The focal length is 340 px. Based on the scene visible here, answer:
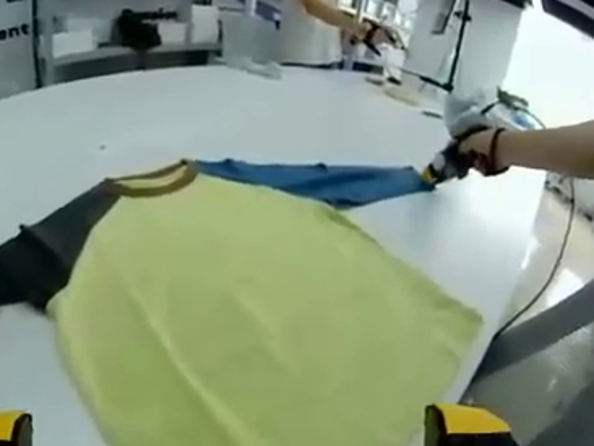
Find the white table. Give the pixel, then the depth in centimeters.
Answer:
(26, 162), 41.8 centimeters

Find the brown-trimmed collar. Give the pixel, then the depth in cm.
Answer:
(156, 179), 43.3 cm

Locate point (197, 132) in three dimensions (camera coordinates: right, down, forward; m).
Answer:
(-0.178, -0.170, 0.602)

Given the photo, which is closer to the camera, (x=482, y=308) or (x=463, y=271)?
(x=482, y=308)

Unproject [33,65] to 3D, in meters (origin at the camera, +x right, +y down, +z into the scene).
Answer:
(-1.788, -1.218, 1.747)

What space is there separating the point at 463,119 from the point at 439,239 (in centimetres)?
20.8

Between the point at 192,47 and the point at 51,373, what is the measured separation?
2.500 m

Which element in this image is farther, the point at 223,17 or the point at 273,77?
the point at 223,17

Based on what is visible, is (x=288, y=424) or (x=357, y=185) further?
(x=357, y=185)

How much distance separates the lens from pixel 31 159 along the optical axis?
42.7 cm

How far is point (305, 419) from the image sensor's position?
22.1cm

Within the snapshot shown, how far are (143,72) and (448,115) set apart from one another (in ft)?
3.119

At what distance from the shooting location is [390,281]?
37.3cm

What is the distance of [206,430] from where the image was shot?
196 millimetres

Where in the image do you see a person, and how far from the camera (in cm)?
(318, 0), 131.2 cm

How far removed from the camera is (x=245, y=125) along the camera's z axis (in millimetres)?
676

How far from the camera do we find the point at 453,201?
2.007 feet

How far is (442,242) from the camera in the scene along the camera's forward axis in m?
0.477

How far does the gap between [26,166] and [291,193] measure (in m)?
0.411

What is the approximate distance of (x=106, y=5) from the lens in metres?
1.971

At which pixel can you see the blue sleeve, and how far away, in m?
(327, 180), 0.527 m
